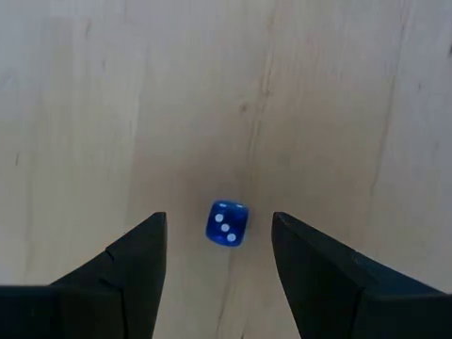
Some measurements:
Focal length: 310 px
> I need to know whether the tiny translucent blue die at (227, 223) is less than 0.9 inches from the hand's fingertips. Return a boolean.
true
